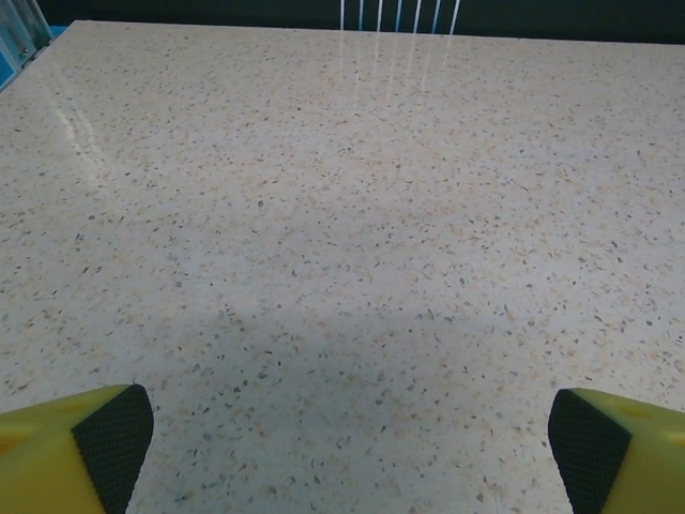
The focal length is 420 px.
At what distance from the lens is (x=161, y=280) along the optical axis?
219 millimetres

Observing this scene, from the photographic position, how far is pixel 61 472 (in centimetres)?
6.7

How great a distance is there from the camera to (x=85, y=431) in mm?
73

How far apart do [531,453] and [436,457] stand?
0.04 metres

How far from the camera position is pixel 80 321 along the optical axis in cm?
20.3

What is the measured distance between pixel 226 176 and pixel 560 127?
24.8cm

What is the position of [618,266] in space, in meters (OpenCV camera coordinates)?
(0.155, 0.005, 0.232)

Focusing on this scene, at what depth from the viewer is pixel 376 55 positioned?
0.38m

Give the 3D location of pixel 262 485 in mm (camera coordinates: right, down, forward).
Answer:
(-31, 89, 160)

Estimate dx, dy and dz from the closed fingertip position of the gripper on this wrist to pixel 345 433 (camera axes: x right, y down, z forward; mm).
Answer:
(0, 39, 80)

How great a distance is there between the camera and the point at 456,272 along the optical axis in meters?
0.23

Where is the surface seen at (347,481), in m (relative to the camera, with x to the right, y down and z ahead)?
(0.002, 0.088, 0.162)

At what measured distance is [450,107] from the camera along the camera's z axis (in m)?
0.33

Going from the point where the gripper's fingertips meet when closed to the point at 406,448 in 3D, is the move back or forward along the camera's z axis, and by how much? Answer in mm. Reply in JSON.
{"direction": "forward", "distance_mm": 77}

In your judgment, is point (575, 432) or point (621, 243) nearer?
point (575, 432)

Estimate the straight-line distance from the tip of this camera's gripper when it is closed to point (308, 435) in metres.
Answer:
0.09

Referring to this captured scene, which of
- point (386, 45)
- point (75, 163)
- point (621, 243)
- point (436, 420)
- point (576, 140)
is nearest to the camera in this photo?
point (436, 420)

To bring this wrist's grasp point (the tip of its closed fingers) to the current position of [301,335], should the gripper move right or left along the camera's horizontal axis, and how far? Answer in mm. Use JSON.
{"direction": "left", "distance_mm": 21}

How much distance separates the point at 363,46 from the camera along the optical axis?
1.269ft

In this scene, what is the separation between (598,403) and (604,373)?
0.447 ft

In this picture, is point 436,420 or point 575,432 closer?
point 575,432

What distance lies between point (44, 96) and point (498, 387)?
38.4 cm

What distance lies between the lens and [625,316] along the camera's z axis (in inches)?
8.32

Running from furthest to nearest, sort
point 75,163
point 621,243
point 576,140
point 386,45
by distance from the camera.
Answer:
point 386,45 → point 576,140 → point 75,163 → point 621,243

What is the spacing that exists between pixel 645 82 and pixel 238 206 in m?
0.36

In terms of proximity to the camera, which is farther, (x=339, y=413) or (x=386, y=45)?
(x=386, y=45)

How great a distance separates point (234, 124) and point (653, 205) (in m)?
0.29
